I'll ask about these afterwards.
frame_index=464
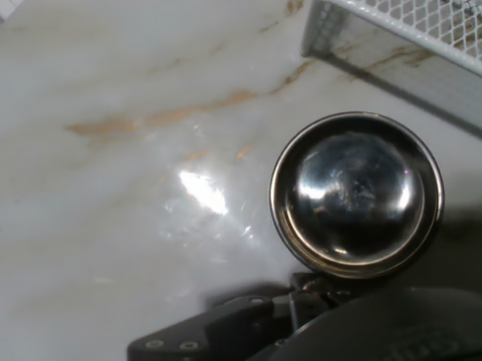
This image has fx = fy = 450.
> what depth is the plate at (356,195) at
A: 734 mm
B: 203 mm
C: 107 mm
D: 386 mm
B
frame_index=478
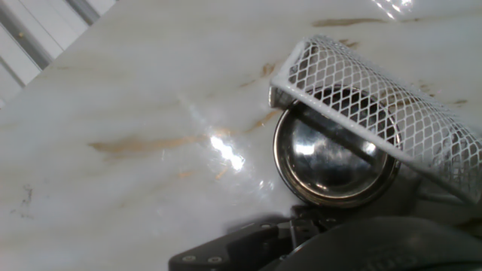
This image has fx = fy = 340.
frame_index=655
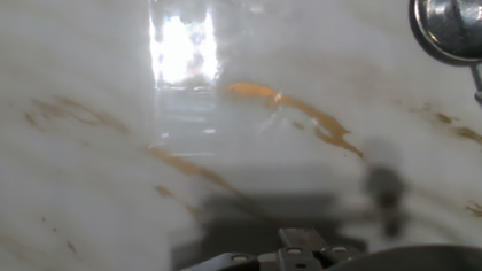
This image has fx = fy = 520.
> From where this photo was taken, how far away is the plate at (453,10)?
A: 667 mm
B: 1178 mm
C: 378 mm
C
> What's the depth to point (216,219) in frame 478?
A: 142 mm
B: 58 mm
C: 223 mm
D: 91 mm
C
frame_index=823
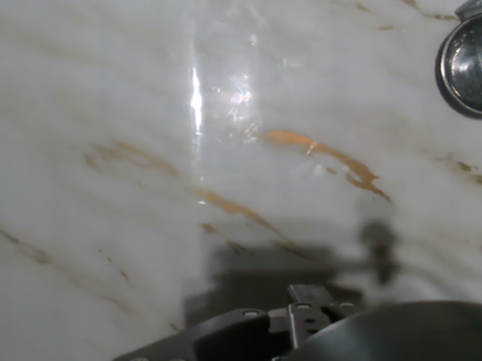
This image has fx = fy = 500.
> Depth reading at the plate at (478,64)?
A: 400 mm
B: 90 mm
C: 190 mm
A
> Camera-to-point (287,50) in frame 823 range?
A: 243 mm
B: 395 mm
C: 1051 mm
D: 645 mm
B
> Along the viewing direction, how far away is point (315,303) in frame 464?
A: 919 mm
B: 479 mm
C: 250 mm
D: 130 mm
D
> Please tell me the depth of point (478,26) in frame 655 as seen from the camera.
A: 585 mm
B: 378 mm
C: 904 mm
B
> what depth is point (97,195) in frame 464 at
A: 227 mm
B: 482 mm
A
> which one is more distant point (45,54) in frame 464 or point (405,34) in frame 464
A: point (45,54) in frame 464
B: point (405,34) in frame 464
A
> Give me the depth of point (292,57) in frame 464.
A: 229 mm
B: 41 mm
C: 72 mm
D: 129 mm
A
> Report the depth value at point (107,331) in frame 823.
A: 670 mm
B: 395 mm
B
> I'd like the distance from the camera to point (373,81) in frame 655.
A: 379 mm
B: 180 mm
A
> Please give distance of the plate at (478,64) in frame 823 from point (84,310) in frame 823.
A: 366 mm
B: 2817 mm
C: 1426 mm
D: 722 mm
A
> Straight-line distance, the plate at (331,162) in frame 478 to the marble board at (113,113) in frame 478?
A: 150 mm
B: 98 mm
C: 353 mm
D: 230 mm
A
